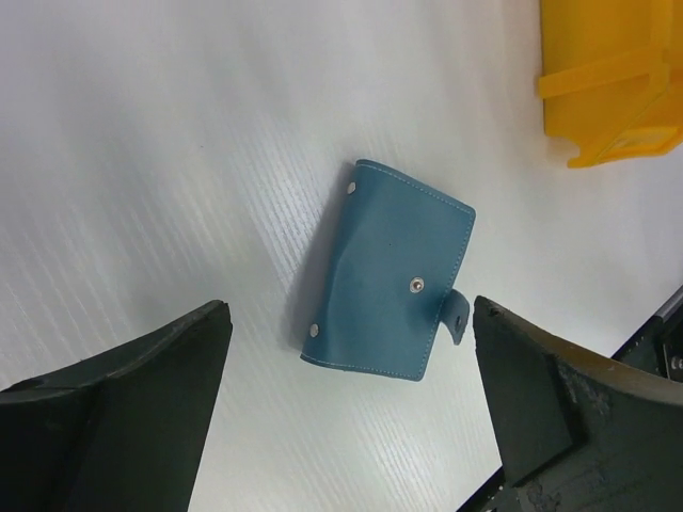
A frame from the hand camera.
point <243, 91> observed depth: 18.7 centimetres.
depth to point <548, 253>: 31.3 centimetres.
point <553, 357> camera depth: 9.0 centimetres.
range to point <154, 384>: 9.2 centimetres.
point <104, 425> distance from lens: 7.4 centimetres.
